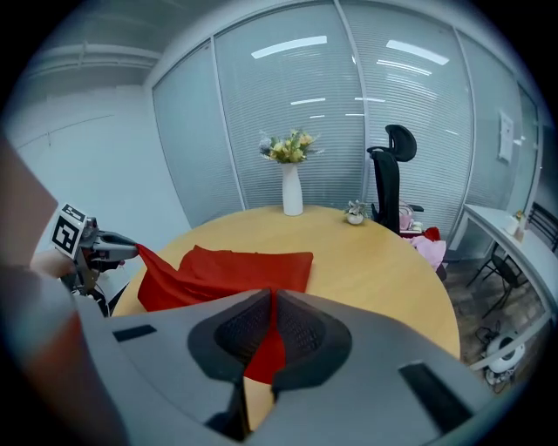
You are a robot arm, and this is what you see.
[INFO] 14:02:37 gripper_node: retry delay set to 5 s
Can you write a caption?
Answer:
A gripper holds a corner of a red cloth on a round table in a glass-walled office.
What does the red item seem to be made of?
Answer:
Fabric
How far off is the spot near x=354, y=212 from whoever took this picture? Reply in plain English.
Answer:
That's 44.8 cm.
Compute the depth of the surface at x=269, y=199 in camera coordinates. Reply in plain English.
Answer:
I'd say 119.6 cm.
Compute the depth of the black office chair near x=389, y=186 in camera coordinates. Reply in plain English.
Answer:
Maybe 43.9 cm.
Can you tell me whether the surface at x=205, y=263 or the surface at x=375, y=135 is closer to the camera? Reply in plain English.
Answer:
The surface at x=205, y=263 is the nearer one.
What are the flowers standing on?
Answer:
A light wooden round table
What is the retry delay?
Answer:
5 s
